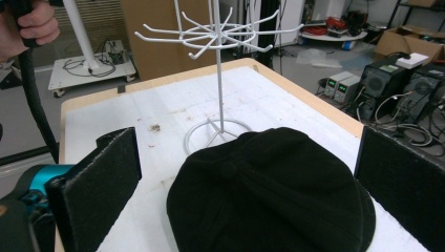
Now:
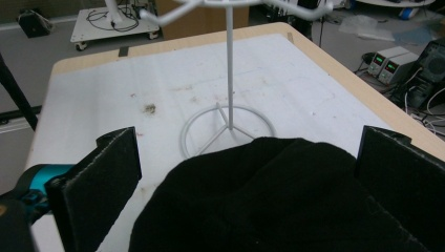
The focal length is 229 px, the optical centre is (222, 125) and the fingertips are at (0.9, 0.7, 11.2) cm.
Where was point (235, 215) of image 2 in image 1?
[239, 159]
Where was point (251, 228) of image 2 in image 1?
[249, 164]
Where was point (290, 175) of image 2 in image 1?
[267, 141]
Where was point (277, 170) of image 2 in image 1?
[259, 138]
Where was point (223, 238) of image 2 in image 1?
[234, 172]
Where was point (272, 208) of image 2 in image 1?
[259, 157]
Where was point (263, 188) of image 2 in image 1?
[252, 147]
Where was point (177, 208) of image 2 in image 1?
[201, 168]
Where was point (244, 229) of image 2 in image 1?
[245, 164]
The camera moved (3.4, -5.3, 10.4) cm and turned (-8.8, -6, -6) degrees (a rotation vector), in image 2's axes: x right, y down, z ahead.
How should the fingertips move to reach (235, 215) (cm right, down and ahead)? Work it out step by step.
Match in image 1: (239, 159)
Lens distortion: small
Without the rotation = (239, 159) rotated by (8.8, 6, 6) degrees = (261, 127)
Shift in y = 127 - 215 = -88 px
Pixels from centre = 127 - 125 = 2 px
Depth = (focal length * move down - pixels from centre * move ahead) / shift = (229 * (-5.3) - 2 * 10.4) / (-88) = (-1213.7 - 20.8) / (-88) = -1234.5 / (-88) = 14.0 cm
Right of the camera = (x - centre x) * depth / focal length = (235 - 222) * 14.0 / 229 = 0.8 cm
Down from the camera = (y - centre y) * depth / focal length = (215 - 125) * 14.0 / 229 = 5.5 cm
From the fingertips = (right, down, depth) - fingertips = (0.8, 5.5, 14.0) - (0.9, 0.7, 11.2) = (-0.1, 4.8, 2.8) cm
Would the fingertips close on that exact spot? no
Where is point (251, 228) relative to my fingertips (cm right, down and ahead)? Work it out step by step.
Match in image 1: (249, 164)
Lens distortion: small
Without the rotation = (249, 164) rotated by (8.8, 6, 6) degrees = (271, 133)
Shift in y = 133 - 228 = -95 px
Pixels from centre = 133 - 125 = 8 px
Depth = (focal length * move down - pixels from centre * move ahead) / shift = (229 * (-5.3) - 8 * 10.4) / (-95) = (-1213.7 - 83.2) / (-95) = -1296.9 / (-95) = 13.7 cm
Right of the camera = (x - centre x) * depth / focal length = (251 - 222) * 13.7 / 229 = 1.7 cm
Down from the camera = (y - centre y) * depth / focal length = (228 - 125) * 13.7 / 229 = 6.2 cm
From the fingertips = (right, down, depth) - fingertips = (1.7, 6.2, 13.7) - (0.9, 0.7, 11.2) = (0.8, 5.5, 2.5) cm
Would the fingertips close on that exact spot? no
